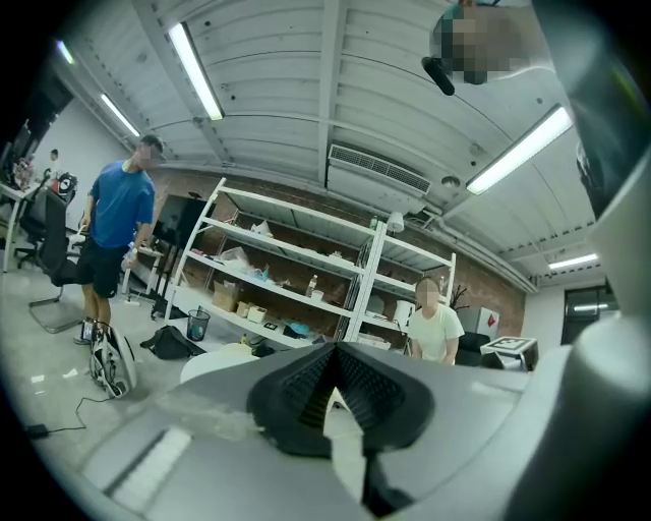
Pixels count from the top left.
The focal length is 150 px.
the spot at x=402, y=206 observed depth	1.95 meters
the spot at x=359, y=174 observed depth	1.73 meters
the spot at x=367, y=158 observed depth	1.53 meters
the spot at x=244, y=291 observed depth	1.54 meters
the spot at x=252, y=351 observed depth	1.45 meters
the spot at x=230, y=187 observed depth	2.22 meters
